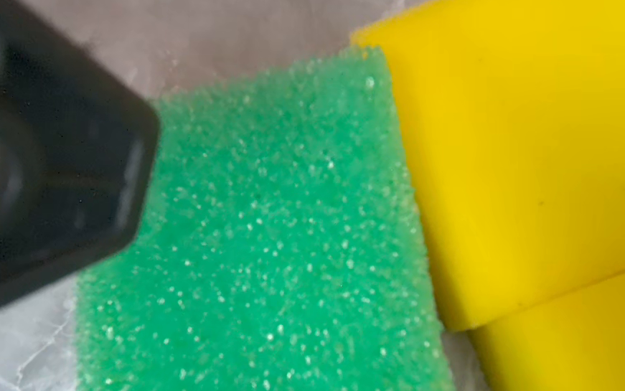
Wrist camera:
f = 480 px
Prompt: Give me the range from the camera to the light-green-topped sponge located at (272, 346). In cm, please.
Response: The light-green-topped sponge located at (272, 346) sits about 8.4 cm away.

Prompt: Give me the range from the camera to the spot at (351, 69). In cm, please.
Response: The spot at (351, 69) sits about 9.9 cm away.

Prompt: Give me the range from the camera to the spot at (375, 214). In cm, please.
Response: The spot at (375, 214) sits about 8.9 cm away.

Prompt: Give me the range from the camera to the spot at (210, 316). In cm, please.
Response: The spot at (210, 316) sits about 8.6 cm away.

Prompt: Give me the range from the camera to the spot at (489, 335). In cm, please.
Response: The spot at (489, 335) sits about 10.2 cm away.

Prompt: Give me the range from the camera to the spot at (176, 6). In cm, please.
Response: The spot at (176, 6) sits about 15.9 cm away.

